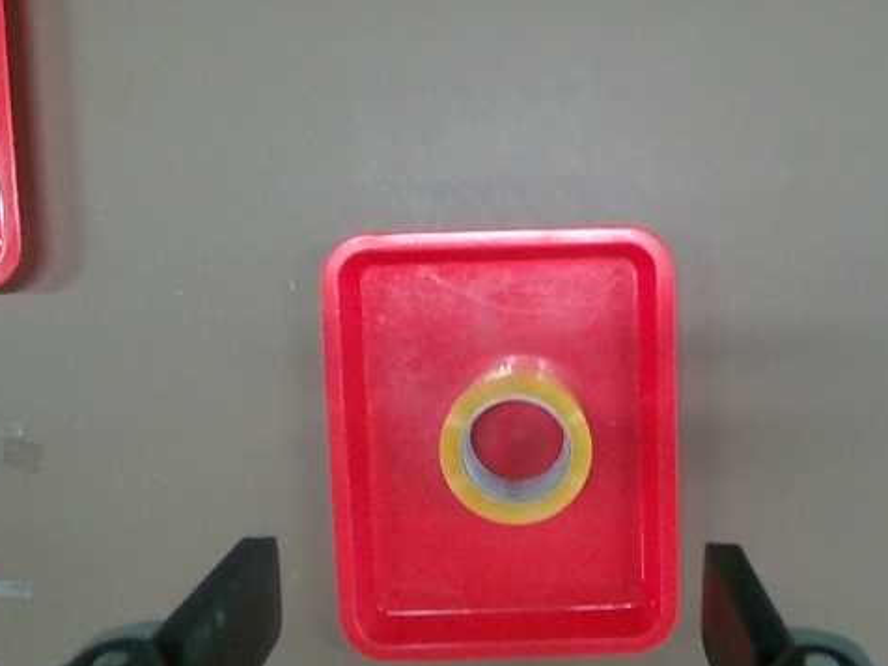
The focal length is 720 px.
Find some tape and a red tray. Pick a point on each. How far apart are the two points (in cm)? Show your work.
Tape: at (510, 500), depth ≈ 53.7 cm
Red tray: at (431, 312), depth ≈ 56.9 cm
Gap in the image plane ≈ 15.3 cm
Depth gap = 56.9 - 53.7 = 3.2 cm
Total distance = √(gap in the image plane² + depth gap²) = √(15.3² + 3.2²) = 15.6 cm
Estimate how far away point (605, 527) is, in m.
0.581
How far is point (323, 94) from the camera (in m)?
0.558
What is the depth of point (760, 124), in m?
0.562
